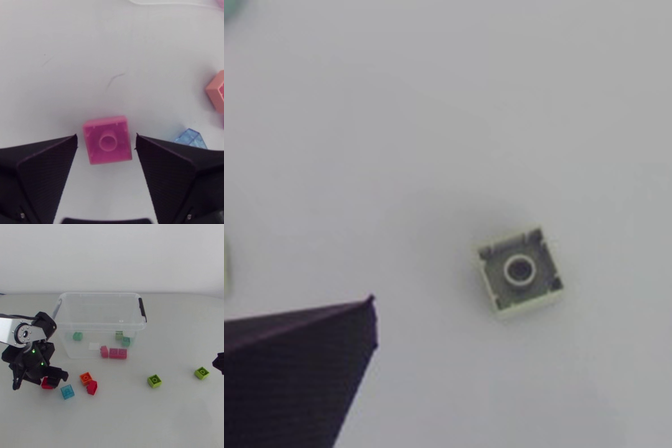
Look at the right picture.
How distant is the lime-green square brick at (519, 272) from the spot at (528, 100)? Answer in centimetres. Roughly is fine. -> ~10 cm
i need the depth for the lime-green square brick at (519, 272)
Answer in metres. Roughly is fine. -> ~0.22 m
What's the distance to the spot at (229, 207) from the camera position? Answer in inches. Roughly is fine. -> ~11 in
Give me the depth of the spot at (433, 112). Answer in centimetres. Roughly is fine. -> ~27 cm
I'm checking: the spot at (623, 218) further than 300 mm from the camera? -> no
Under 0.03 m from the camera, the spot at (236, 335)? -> no
